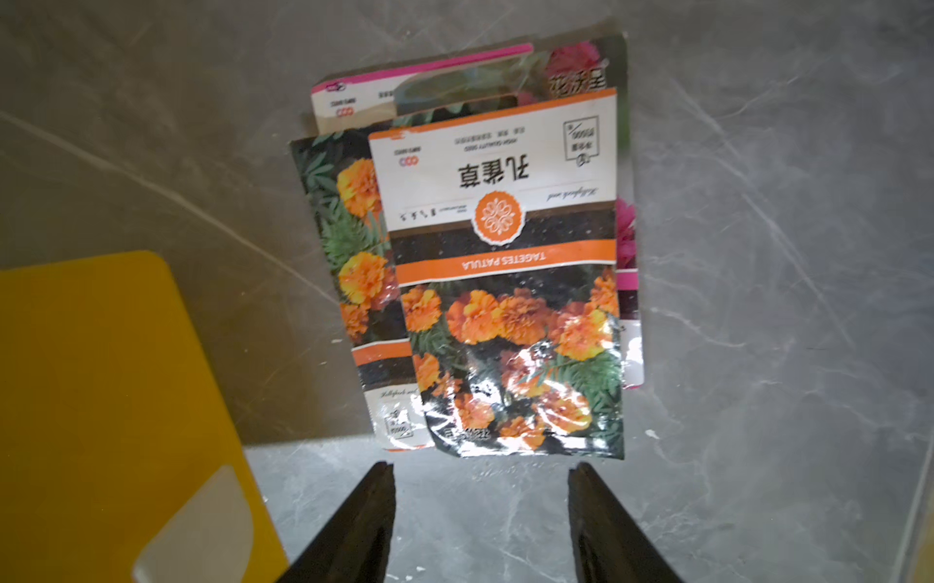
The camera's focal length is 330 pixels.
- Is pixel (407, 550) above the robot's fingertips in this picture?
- No.
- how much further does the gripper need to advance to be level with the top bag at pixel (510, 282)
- Ignoring sideways offset, the top bag at pixel (510, 282) is ahead of the fingertips along the gripper's axis by 9.4 centimetres.
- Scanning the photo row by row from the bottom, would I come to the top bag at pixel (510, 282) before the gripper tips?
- No.
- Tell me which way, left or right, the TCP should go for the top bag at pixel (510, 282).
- Compared with the jaws, the top bag at pixel (510, 282) is off to the right.
